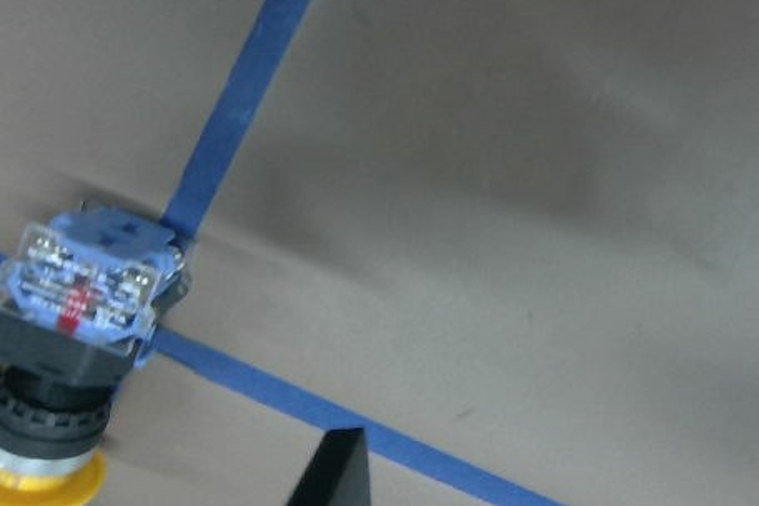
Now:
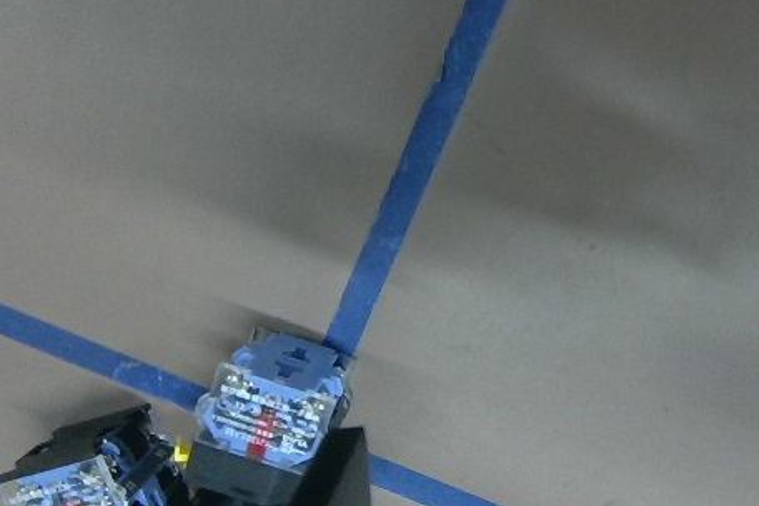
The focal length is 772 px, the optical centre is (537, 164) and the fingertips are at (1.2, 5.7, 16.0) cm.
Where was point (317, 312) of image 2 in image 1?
[155, 188]
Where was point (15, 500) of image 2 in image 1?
out of view
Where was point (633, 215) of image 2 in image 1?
[506, 105]
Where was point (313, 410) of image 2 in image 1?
[135, 283]
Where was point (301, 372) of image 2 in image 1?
[127, 245]
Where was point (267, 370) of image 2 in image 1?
[85, 237]
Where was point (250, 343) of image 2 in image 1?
[74, 213]
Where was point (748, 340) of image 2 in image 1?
[620, 245]
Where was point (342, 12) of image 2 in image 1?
out of view
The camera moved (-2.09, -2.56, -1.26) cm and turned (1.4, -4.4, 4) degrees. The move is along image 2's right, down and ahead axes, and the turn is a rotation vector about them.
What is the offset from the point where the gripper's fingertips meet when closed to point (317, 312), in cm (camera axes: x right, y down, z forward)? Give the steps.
In image 1: (155, 188)
Lens distortion: small
With the camera's turn undone = (155, 188) rotated by (-1.4, 4.4, -4) degrees = (229, 229)
Disparity in x = 229 - 317 = -88 px
Pixels from centre = 229 - 537 = -308 px
Depth = (focal length * move right - pixels from centre * move ahead) / disparity = (772 * (-2.09) - (-308) * (-1.26)) / (-88) = (-1613.48 - 388.08) / (-88) = -2001.56 / (-88) = 22.7 cm
Right of the camera = (x - centre x) * depth / focal length = (317 - 537) * 22.7 / 772 = -6.5 cm
Down from the camera = (y - centre y) * depth / focal length = (312 - 164) * 22.7 / 772 = 4.4 cm
Offset = (right, down, depth) - fingertips = (-6.5, 4.4, 22.7) - (1.2, 5.7, 16.0) = (-7.7, -1.3, 6.7) cm
Between the fingers? no
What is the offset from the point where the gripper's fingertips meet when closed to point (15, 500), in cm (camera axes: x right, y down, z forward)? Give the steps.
In image 1: out of view, so can't triangulate
Estimated depth ≈ 21.4 cm
Right of the camera ≈ -14.6 cm
Down from the camera ≈ 9.4 cm
Offset = (right, down, depth) - fingertips = (-14.6, 9.4, 21.4) - (1.2, 5.7, 16.0) = (-15.8, 3.7, 5.4) cm
Between the fingers? no
